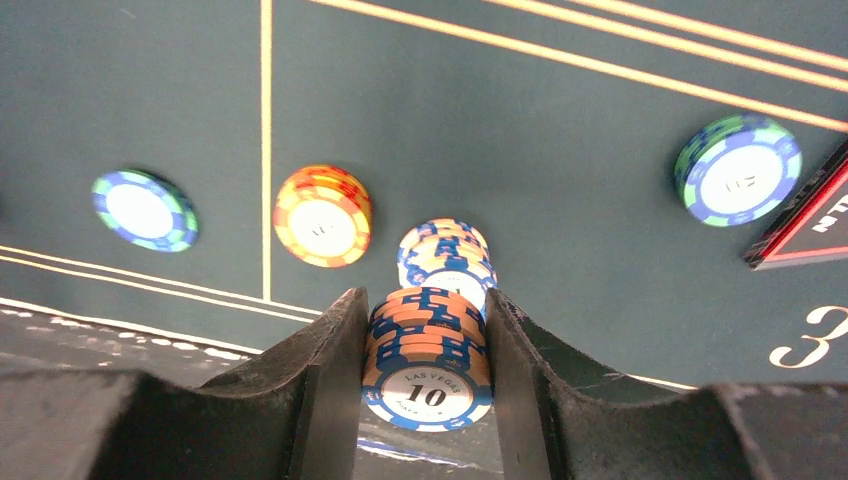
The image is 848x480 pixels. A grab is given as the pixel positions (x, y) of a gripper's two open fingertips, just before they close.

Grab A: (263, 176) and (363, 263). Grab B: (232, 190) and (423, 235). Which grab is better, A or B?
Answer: A

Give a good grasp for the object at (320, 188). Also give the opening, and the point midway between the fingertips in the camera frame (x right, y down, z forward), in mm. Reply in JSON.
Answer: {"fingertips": [[258, 251], [414, 173]], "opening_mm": 88, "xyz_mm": [-46, -14, 195]}

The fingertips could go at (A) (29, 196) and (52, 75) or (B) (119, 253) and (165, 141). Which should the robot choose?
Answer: B

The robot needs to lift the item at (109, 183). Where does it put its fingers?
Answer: [[119, 261], [185, 143]]

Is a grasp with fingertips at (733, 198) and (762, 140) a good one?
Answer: No

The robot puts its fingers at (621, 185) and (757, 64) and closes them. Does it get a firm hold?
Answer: No

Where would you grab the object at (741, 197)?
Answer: [[663, 223], [804, 100]]

